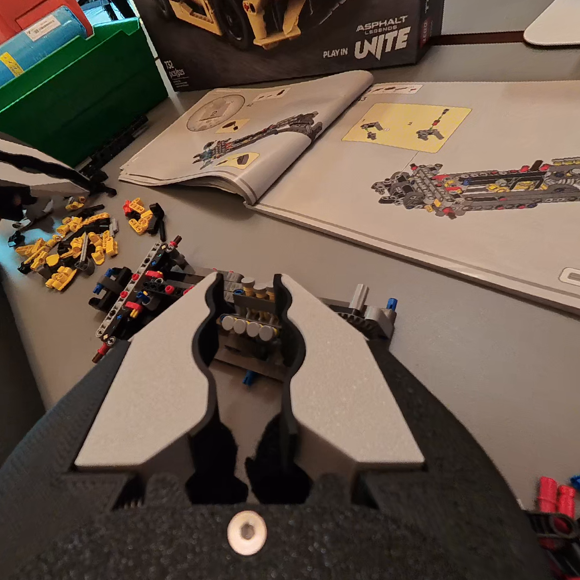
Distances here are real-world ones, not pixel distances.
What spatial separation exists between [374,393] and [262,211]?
22.5cm

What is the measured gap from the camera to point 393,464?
0.209ft

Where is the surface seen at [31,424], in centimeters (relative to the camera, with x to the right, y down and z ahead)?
(-17.3, 9.0, 19.0)

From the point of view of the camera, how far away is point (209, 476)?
0.520 ft

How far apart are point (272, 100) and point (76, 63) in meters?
0.28

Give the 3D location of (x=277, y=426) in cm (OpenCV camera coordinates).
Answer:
(-0.7, 7.3, 16.7)

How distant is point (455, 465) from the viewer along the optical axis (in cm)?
6.5

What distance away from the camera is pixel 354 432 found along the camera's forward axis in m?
0.07

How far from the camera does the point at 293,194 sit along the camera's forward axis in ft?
0.92

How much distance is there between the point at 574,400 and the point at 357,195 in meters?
0.18

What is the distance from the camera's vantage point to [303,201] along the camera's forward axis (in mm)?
273

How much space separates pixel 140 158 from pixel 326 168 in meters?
0.28

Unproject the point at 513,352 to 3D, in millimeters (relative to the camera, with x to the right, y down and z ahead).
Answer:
(104, 30, 165)

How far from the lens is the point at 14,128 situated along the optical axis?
40.8 cm

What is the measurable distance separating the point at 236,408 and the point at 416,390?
12.4cm

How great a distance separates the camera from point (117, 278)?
0.25m

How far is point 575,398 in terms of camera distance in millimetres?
148
